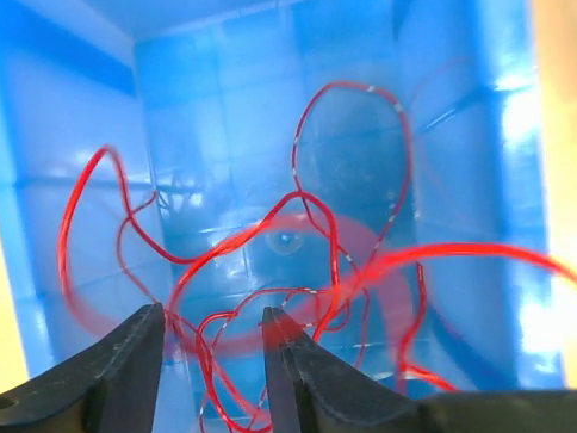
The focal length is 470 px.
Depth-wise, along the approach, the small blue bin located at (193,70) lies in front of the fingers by 13.6 cm.
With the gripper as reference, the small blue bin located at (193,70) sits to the left.
